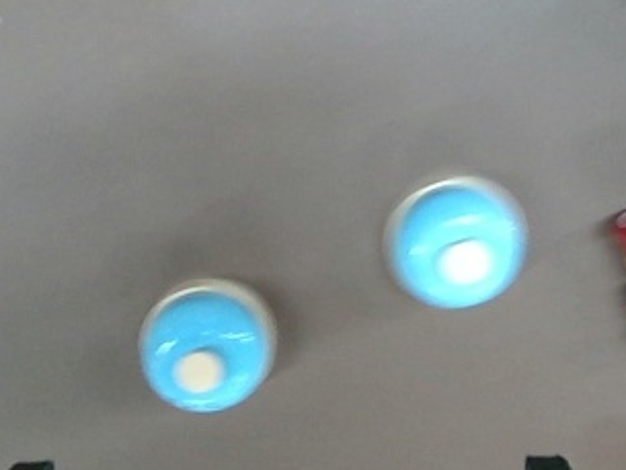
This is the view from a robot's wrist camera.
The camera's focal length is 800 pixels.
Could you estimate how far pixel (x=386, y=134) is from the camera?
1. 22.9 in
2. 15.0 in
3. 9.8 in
2
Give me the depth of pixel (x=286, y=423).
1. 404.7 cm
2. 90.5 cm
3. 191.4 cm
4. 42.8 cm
4
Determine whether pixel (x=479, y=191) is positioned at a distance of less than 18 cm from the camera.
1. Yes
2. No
2
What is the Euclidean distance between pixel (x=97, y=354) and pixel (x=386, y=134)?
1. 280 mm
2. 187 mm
2
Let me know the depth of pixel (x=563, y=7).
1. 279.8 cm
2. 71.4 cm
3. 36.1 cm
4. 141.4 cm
3
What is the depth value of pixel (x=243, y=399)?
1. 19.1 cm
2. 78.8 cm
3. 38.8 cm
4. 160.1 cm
3
